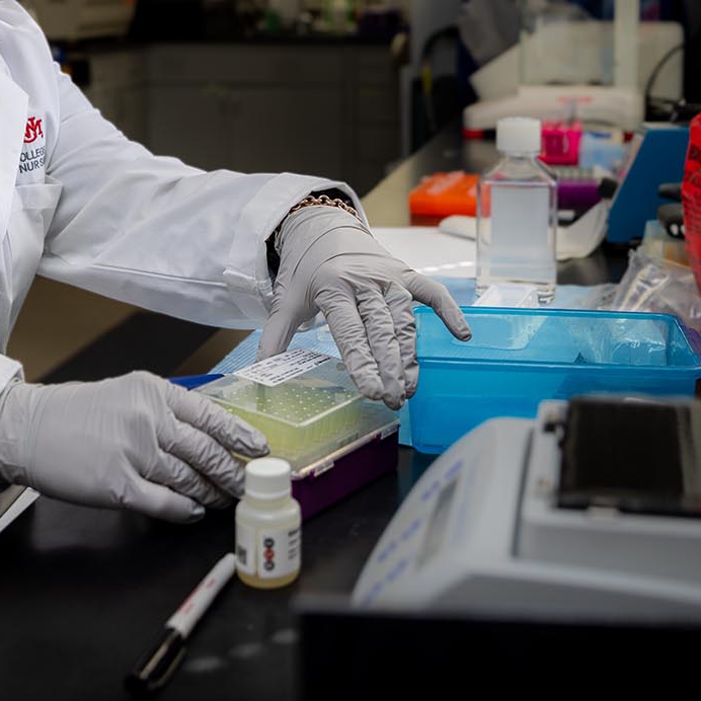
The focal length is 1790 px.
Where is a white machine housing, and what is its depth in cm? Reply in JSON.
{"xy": [638, 555], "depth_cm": 75.1}
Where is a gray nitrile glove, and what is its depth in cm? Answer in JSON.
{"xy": [115, 446], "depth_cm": 109.1}
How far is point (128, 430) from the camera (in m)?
1.099
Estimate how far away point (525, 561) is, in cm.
75.4
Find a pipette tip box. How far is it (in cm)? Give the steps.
Pixel: (312, 423)
Edge pixels: (237, 371), (383, 474)
Size in the image = sqrt((383 - 237)**2 + (474 - 371)**2) = 179 px
True size ~ 11.8 cm
Distance = focal length * true size / size in the image = 1790 * 11.8 / 179 = 118.0 cm
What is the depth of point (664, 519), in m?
0.754
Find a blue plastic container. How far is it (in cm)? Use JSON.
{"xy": [545, 365], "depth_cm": 119.7}
